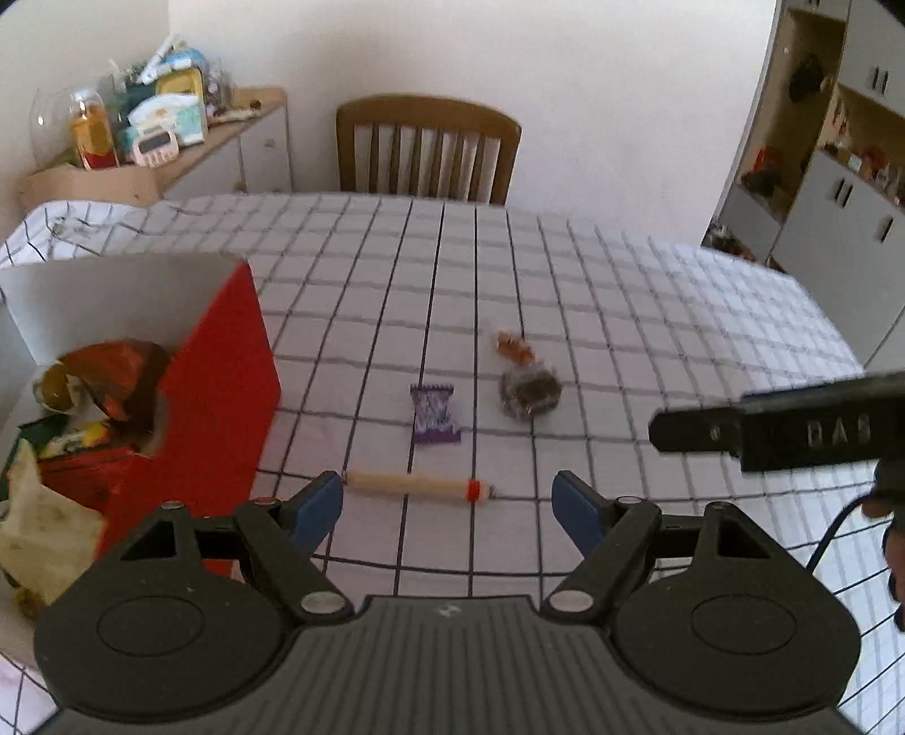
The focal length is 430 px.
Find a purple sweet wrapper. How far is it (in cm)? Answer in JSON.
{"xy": [435, 424], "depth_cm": 26.1}
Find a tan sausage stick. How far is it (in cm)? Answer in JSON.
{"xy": [422, 485], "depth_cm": 23.4}
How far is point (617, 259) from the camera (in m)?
0.442
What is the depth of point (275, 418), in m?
0.260
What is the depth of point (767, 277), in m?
0.491
